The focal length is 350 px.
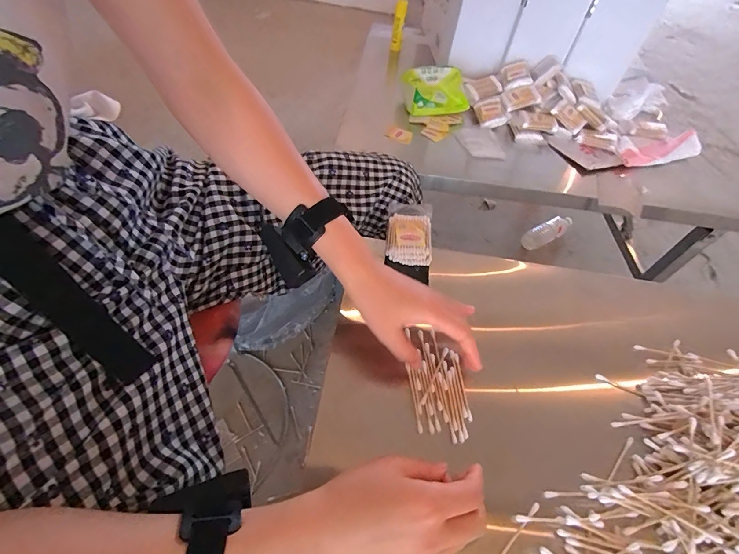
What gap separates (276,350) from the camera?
904mm

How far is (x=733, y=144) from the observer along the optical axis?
6.231ft

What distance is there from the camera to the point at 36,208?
27.6cm

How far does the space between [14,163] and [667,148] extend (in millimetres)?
1013

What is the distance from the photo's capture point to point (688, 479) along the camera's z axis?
30.7cm

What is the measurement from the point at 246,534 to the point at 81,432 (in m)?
0.163

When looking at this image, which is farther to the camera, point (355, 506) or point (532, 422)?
point (532, 422)

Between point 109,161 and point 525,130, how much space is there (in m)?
0.719

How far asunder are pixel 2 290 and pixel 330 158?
37.6 centimetres

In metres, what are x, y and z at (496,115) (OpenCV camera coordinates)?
(0.271, -0.343, 0.744)

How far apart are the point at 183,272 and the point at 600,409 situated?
5.209ft

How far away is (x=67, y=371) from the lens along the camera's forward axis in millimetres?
287

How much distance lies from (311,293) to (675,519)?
0.749 m

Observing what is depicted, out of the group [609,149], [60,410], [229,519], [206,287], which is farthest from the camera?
[609,149]

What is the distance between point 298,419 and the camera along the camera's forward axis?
80.7 cm

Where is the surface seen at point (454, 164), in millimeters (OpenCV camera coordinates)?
(230, -305, 951)

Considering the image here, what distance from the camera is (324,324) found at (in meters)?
0.947

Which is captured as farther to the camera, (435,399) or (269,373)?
(269,373)

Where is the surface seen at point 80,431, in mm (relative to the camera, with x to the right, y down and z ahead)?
(-226, 121, 274)

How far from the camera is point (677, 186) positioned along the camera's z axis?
2.294 ft

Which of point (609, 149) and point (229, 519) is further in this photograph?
point (609, 149)

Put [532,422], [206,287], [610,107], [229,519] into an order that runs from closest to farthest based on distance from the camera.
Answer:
[229,519]
[206,287]
[610,107]
[532,422]

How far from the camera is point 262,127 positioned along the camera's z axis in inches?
12.25
